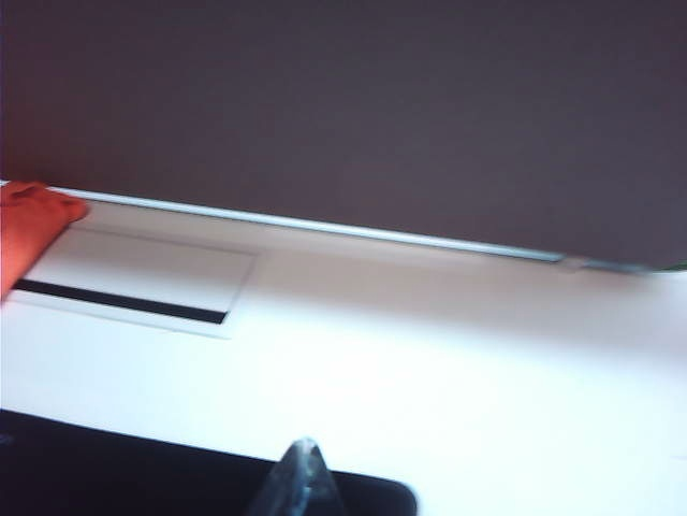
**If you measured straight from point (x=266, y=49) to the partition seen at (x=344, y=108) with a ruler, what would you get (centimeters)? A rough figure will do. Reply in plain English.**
8 centimeters

